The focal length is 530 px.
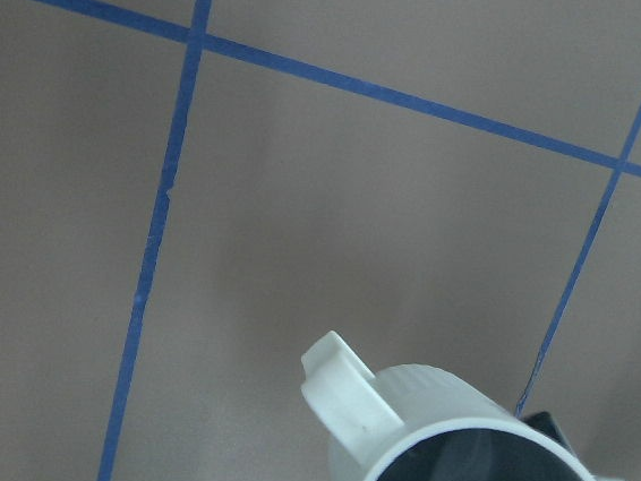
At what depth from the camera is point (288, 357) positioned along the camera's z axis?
1.427 ft

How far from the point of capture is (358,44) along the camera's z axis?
0.371 meters

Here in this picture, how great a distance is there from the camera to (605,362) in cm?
56.9

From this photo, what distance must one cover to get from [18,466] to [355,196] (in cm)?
32.5

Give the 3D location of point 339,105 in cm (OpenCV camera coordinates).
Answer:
(1.3, -9.8, 38.1)

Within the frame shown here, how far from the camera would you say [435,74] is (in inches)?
15.66

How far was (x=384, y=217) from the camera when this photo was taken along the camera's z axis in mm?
423

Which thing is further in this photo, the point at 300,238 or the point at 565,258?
the point at 565,258

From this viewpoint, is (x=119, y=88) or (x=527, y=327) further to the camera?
(x=527, y=327)

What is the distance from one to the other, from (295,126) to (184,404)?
0.770 feet

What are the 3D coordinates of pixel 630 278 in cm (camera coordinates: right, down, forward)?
(31.4, 3.9, 54.0)

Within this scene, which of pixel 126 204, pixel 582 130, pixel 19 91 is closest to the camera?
pixel 19 91

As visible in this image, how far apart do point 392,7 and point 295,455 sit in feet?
1.238

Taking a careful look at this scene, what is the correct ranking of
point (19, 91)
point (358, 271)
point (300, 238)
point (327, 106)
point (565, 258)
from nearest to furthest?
1. point (19, 91)
2. point (327, 106)
3. point (300, 238)
4. point (358, 271)
5. point (565, 258)

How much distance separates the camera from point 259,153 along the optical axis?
1.221 ft

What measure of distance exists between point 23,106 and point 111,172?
6.3 cm

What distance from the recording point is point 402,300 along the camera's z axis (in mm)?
455

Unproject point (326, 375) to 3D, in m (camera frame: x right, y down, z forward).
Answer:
(0.002, 0.043, 0.170)

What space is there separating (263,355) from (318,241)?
105 millimetres

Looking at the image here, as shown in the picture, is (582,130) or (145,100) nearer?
(145,100)

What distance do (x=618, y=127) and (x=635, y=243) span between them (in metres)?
0.126

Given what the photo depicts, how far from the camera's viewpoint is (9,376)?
36.4 centimetres

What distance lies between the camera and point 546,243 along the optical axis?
0.488 meters
